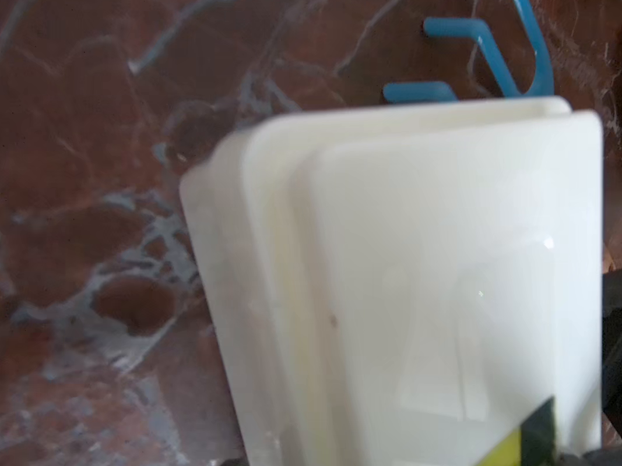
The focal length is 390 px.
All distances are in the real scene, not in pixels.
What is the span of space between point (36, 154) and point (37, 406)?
0.200 ft

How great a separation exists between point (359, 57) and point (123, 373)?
12.8cm

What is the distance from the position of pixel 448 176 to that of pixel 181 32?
97 mm

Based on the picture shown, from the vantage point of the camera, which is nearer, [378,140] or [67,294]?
[378,140]

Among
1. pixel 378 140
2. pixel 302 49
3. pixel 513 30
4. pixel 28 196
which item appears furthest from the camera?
pixel 513 30

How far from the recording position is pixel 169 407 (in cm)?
13.3

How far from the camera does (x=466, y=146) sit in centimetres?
7.0

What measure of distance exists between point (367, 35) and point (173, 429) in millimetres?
147

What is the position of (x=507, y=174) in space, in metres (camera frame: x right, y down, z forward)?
(0.040, -0.011, 0.074)

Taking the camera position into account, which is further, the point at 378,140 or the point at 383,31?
the point at 383,31

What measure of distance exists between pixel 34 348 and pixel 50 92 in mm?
61

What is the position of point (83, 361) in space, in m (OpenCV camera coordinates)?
(-0.060, 0.034, 0.123)

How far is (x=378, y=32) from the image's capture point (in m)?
0.157

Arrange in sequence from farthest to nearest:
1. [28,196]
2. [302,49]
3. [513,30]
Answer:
[513,30]
[302,49]
[28,196]

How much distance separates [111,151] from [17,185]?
21mm

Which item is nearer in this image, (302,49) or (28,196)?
(28,196)

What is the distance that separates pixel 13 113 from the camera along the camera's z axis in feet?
0.378

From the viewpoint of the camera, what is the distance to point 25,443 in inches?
4.67

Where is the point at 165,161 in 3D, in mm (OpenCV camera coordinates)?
(-40, -19, 129)

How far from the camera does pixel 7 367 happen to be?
11.7 centimetres

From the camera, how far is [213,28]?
0.434ft

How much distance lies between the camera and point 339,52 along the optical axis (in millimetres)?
150

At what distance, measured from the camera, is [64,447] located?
0.401ft
